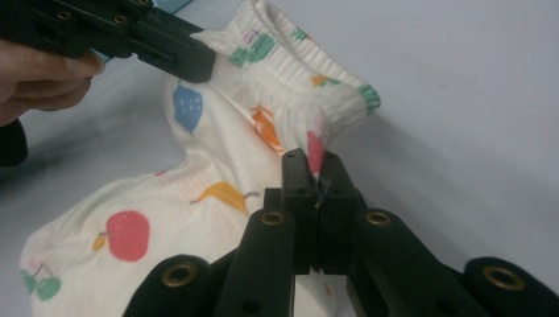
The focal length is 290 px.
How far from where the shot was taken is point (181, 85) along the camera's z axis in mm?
167

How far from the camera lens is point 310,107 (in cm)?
10.4

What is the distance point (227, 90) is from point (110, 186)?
0.396 feet

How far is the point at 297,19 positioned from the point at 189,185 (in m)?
0.179

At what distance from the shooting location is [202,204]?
178 mm

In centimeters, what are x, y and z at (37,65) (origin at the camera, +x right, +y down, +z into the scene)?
(-12.5, -4.8, 14.7)

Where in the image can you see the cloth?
[310, 99]

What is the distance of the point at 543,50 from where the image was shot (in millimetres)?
172

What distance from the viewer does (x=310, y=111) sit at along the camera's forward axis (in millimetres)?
103

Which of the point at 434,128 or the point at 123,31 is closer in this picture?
the point at 123,31

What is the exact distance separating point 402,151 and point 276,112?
8.7cm

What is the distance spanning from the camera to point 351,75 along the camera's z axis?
121 mm

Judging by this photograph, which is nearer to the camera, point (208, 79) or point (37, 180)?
point (208, 79)

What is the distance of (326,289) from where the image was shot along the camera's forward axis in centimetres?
11.5

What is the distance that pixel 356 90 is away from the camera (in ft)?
0.350

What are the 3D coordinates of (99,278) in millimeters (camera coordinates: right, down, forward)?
(-112, 75, 177)

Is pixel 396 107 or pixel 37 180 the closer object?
pixel 396 107
